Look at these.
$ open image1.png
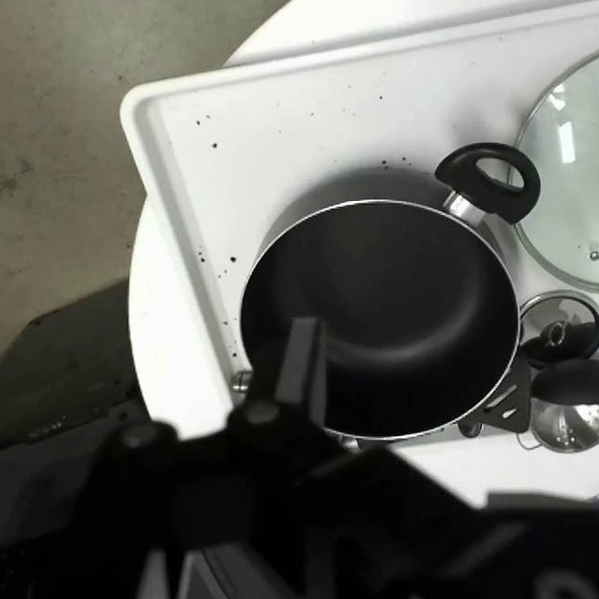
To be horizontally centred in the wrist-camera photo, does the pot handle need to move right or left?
left
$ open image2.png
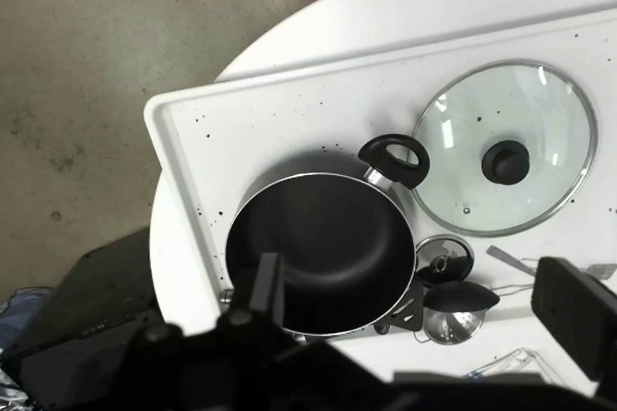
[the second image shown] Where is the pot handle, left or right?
right
